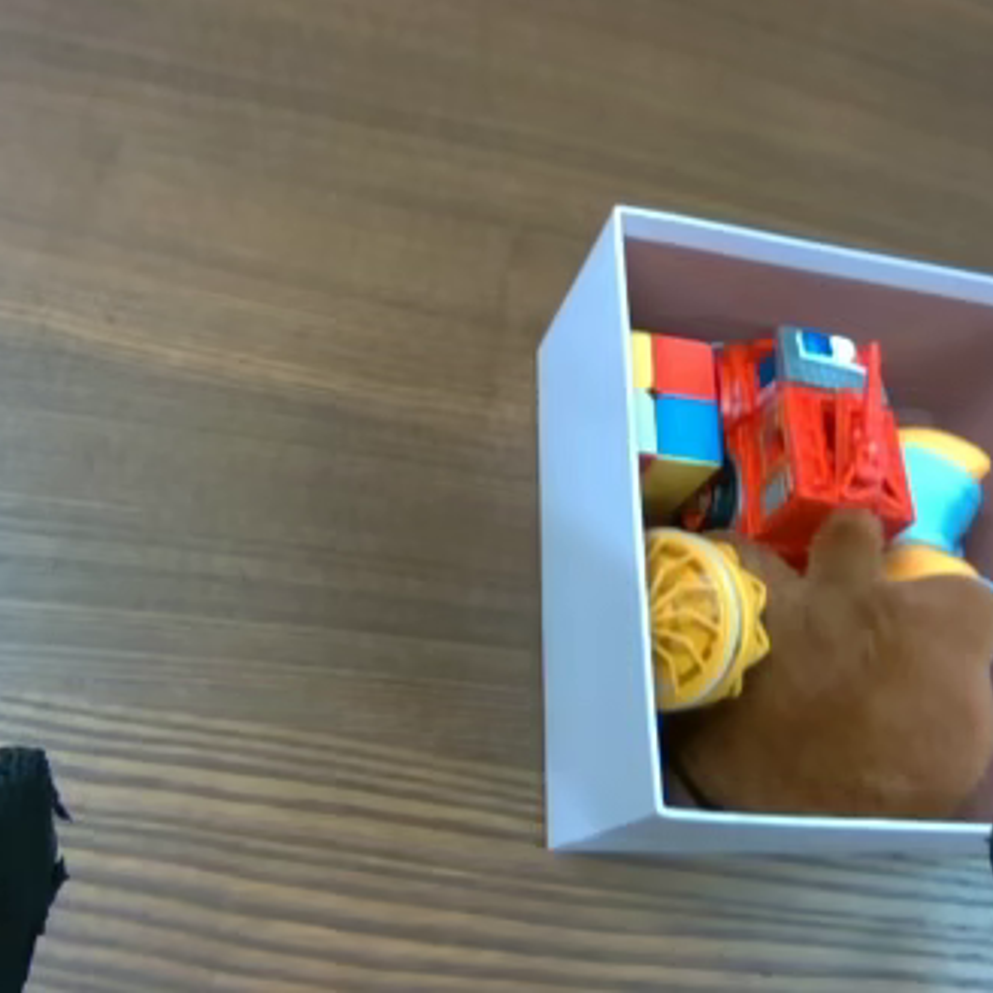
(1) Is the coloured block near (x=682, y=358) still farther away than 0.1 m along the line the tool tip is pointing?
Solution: yes
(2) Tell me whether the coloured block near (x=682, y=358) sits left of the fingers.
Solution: no
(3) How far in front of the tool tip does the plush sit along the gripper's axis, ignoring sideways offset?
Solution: about 0.140 m
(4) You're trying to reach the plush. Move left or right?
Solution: right
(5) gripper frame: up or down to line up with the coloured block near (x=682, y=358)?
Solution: down
